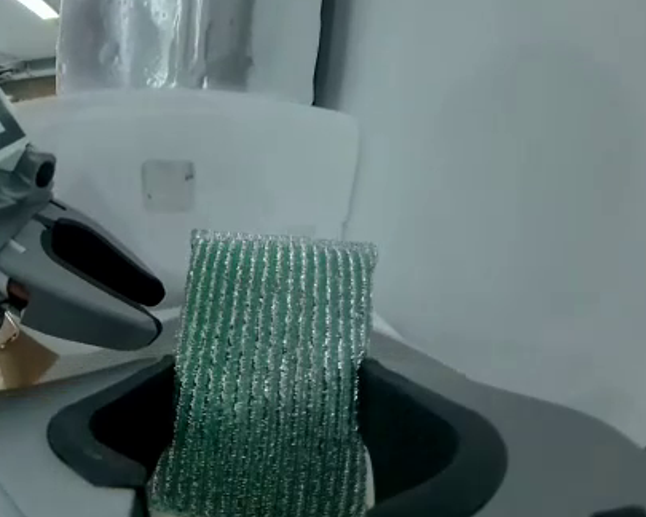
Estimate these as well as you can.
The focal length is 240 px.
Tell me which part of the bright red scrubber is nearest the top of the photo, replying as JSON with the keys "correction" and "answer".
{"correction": "the scrubber is green, not red", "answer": "its flat, straight end"}
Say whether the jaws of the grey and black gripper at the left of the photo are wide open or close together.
The jaws at the left are close together.
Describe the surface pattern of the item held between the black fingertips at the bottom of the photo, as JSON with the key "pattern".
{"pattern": "parallel lengthwise ribs with shiny silvery stripes"}
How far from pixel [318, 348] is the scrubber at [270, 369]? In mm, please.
About 18 mm.
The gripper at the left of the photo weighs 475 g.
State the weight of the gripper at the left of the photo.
475 g
